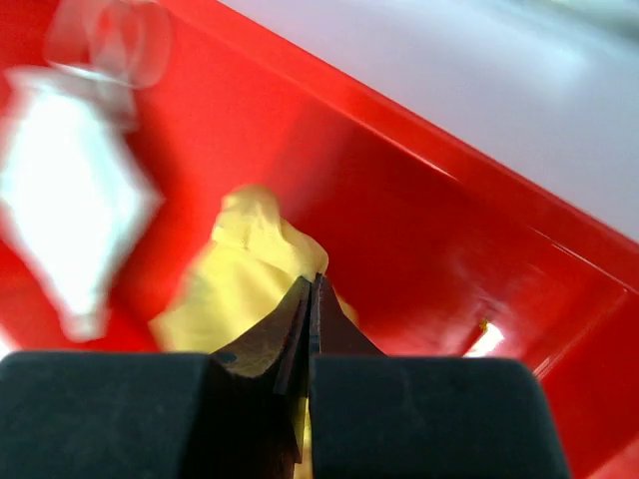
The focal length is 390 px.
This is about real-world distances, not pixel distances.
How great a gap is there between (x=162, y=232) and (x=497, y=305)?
9.24 inches

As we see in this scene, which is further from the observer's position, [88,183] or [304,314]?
[88,183]

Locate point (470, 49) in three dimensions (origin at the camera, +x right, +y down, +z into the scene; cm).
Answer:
(7.0, -9.2, 18.9)

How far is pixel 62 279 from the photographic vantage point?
27.5cm

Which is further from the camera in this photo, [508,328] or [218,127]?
[218,127]

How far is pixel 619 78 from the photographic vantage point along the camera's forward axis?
169 mm

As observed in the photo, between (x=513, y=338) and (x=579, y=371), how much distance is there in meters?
0.033

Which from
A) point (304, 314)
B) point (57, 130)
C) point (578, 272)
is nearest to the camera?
point (304, 314)

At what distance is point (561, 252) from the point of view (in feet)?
0.622

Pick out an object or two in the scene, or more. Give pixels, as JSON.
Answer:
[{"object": "bra", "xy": [241, 289]}]

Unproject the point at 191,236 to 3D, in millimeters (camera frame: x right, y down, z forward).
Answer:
(-99, -1, 283)

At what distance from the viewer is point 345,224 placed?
0.234 m

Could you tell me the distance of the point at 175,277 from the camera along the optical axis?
0.299 metres

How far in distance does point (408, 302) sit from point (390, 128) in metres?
0.106

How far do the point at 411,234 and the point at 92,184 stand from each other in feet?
0.672

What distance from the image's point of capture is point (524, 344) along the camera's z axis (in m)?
0.207

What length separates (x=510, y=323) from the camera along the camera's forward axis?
0.207 m

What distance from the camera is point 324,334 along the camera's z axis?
0.292 feet
